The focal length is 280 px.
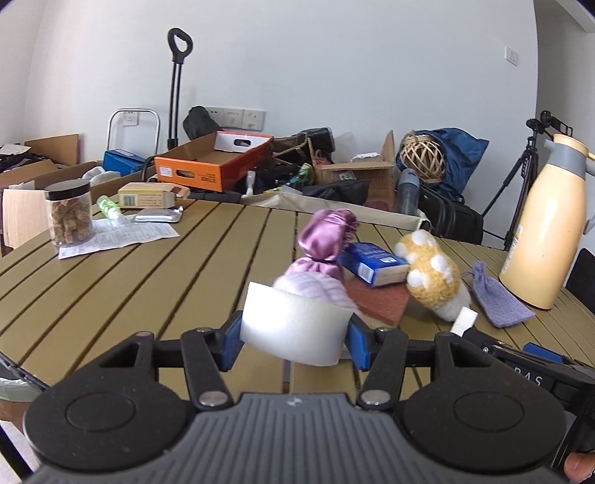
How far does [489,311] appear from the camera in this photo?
322 millimetres

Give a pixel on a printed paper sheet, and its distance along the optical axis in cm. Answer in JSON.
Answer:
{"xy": [119, 236], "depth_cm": 39.1}

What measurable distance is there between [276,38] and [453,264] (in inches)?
44.96

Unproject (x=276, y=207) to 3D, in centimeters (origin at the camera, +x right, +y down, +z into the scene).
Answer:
(-4.6, -10.0, 65.5)

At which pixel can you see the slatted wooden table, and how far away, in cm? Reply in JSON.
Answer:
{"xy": [148, 282], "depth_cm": 30.0}

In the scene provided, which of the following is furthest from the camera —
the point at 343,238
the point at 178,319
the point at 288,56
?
the point at 288,56

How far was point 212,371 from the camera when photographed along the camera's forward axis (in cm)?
7.2

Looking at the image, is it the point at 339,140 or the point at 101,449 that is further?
the point at 339,140

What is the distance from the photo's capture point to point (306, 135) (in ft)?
3.059

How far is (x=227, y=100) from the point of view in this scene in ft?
3.383

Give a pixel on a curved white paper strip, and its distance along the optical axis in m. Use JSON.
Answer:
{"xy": [293, 331], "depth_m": 0.119}

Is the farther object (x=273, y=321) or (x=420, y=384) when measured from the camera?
(x=420, y=384)

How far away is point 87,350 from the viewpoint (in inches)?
7.27

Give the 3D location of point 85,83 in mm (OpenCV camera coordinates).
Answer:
(-1088, -858, 924)

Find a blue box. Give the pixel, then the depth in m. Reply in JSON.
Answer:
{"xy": [373, 262], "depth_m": 0.296}

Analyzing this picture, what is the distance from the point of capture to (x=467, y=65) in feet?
3.001

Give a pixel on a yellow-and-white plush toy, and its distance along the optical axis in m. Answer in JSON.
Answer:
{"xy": [435, 279], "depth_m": 0.268}

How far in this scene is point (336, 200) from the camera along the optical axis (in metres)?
0.665

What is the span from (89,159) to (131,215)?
1033 mm

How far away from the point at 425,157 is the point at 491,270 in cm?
63.8

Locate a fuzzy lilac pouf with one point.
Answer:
(316, 290)

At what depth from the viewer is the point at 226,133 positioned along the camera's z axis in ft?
3.026

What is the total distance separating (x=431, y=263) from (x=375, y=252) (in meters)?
0.071
